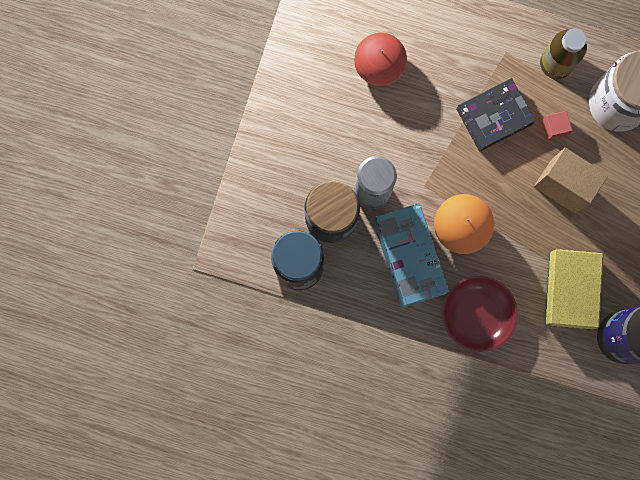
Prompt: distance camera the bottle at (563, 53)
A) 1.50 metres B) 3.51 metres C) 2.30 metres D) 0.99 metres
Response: A

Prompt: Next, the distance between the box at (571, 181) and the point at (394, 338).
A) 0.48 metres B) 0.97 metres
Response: B

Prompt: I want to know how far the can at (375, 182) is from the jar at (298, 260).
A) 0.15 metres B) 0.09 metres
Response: A

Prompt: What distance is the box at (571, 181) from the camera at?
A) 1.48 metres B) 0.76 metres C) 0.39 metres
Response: A

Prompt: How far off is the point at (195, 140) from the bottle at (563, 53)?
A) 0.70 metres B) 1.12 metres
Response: B

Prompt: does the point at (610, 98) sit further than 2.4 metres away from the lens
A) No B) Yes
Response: A

